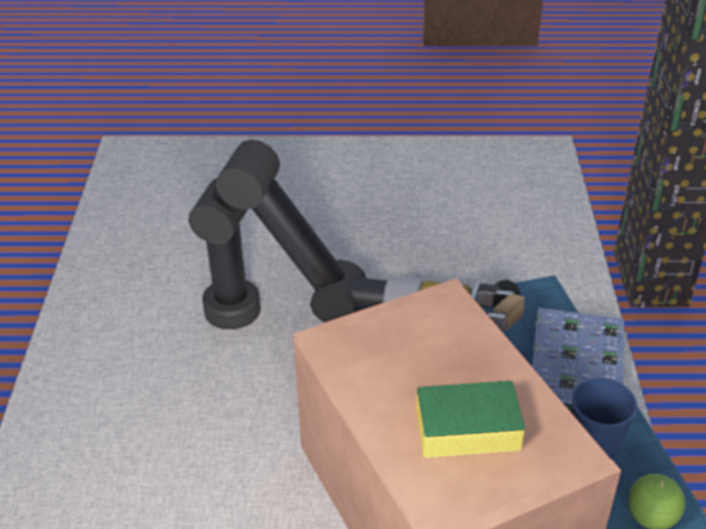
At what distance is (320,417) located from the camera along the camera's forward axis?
1.15 m

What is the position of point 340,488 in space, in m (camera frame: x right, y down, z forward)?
(-0.014, 0.258, 1.156)

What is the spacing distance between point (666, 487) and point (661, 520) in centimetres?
3.8

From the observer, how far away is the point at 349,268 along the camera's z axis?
137.7 centimetres

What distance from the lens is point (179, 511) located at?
1.21 metres

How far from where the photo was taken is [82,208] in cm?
166.3

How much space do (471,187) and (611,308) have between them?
1.156ft

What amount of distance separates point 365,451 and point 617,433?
344 mm

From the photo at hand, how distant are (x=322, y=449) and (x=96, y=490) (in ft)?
0.94

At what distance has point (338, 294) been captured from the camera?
4.391ft

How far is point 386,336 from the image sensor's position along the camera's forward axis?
115.3 cm

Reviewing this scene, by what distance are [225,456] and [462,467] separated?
1.229 feet

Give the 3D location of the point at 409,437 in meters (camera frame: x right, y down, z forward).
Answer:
(0.059, 0.179, 1.039)

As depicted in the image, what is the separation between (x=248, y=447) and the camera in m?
1.28

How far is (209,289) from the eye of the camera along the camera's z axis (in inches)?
57.32

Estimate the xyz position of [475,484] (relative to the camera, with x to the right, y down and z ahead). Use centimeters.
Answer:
(12.1, 21.8, 99.2)

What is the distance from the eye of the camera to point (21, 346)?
2629 mm
